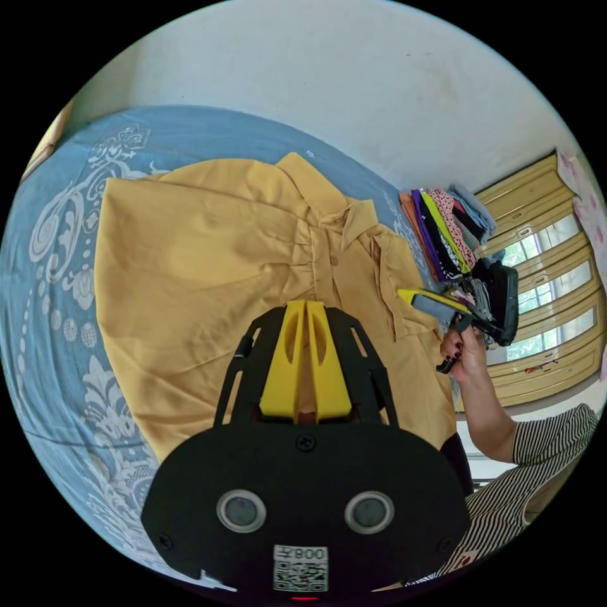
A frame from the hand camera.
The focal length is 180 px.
**How much depth separates the point at (226, 174) from the point at (408, 186) (centimeters)? Just the number.**
55.1

**Find which of the point at (202, 396) and the point at (421, 325) lies farther from the camera.**
point at (421, 325)

**Are the camera and the point at (169, 389) separated by more than 4 centimetres? Write 1 for yes and 0 for no.**
1

**Looking at this photo, is the point at (305, 211) farther from the camera than the point at (254, 277)? Write 1 for yes and 0 for no.**
1

**Judging from the image, how far is the point at (226, 174) from the point at (169, 389) (centimeters)? Just the number.**
22.5

**If I drew a straight line from the point at (254, 277) to the point at (202, 396), how long would it be (centimeters)? Just the number.**
11.1

